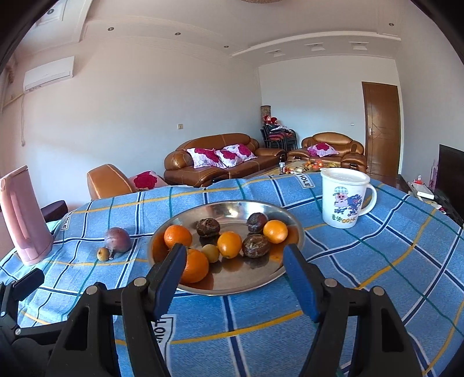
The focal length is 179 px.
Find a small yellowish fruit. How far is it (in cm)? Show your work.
Location: (211, 253)
Opposite edges: (206, 244), (217, 261)
Size in pixels = sqrt((217 - 206)^2 + (261 - 244)^2) = 20 px
True size ≈ 2.7 cm
Depth = focal length * true size / size in pixels = 179 * 2.7 / 20 = 24.2 cm
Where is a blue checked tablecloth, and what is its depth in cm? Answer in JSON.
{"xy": [363, 260], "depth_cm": 19.9}
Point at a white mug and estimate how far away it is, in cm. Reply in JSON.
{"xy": [343, 197], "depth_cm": 26.4}
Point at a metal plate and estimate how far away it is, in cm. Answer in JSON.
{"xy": [232, 210], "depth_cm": 35.9}
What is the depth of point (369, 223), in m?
0.276
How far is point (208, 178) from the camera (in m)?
2.116
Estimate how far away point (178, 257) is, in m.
0.102
